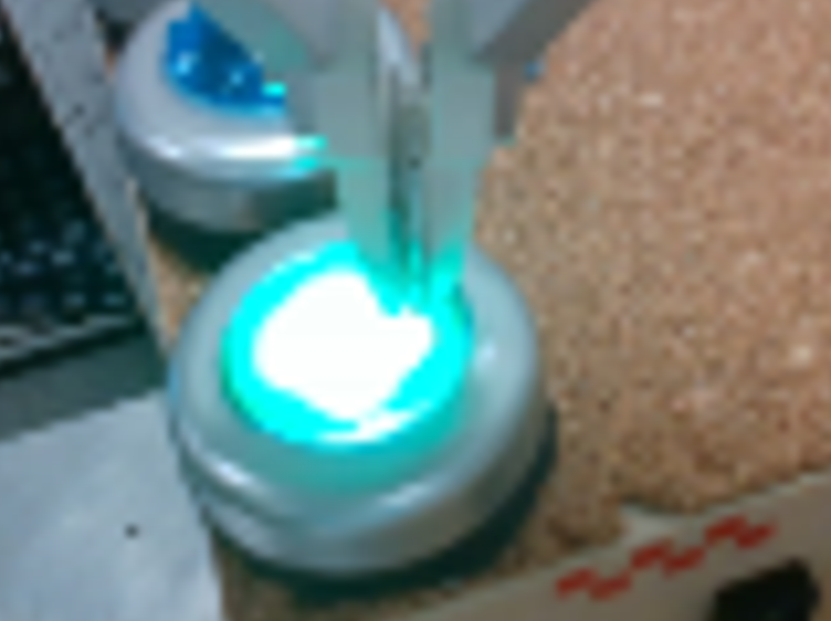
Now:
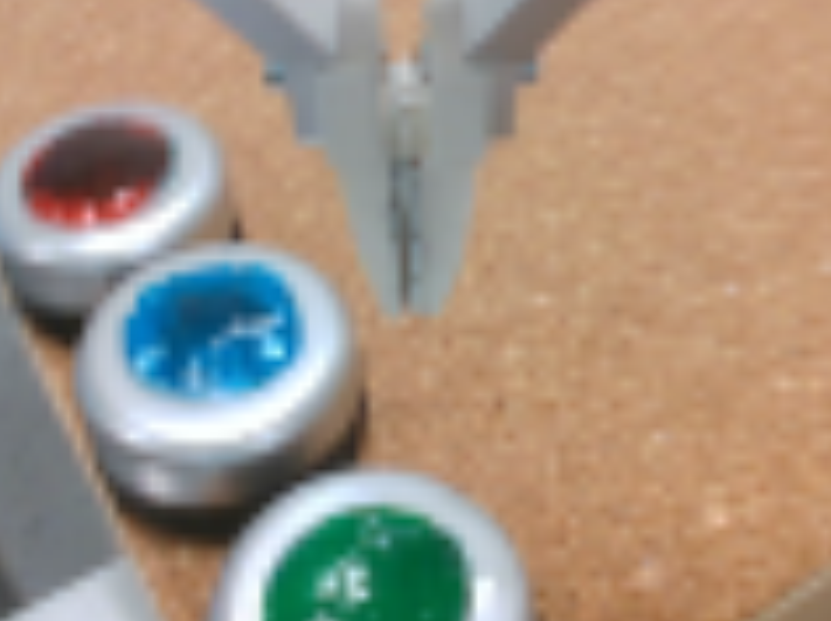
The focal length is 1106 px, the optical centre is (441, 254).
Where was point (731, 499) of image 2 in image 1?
[824, 337]
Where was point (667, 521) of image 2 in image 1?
[741, 346]
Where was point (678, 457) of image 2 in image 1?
[771, 283]
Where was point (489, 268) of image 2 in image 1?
[603, 58]
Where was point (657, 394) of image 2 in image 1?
[764, 214]
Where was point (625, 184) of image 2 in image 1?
out of view
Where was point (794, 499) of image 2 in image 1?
out of view
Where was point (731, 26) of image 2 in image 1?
out of view
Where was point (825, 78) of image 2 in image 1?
out of view
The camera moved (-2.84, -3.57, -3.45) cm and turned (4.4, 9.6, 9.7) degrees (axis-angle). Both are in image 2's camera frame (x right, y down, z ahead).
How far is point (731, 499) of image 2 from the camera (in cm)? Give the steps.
Match in image 1: (824, 337)
Lens distortion: small
With the camera's turn undone = (824, 337) rotated by (-4.4, -9.6, -9.7) degrees = (644, 369)
Disparity in y = 369 − 499 = -130 px
Pixels from centre = 369 − 254 = 115 px
Depth = (focal length × move down − pixels from centre × move ahead) / disparity = (1106 × (-3.57) − 115 × (-3.45)) / (-130) = (-3948.42 − (-396.75)) / (-130) = -3551.67 / (-130) = 27.3 cm
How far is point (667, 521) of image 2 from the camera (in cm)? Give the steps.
Match in image 1: (741, 346)
Lens distortion: small
With the camera's turn undone = (741, 346) rotated by (-4.4, -9.6, -9.7) degrees = (569, 392)
Disparity in y = 392 − 521 = -129 px
Pixels from centre = 392 − 254 = 138 px
Depth = (focal length × move down − pixels from centre × move ahead) / disparity = (1106 × (-3.57) − 138 × (-3.45)) / (-129) = (-3948.42 − (-476.1)) / (-129) = -3472.32 / (-129) = 26.9 cm
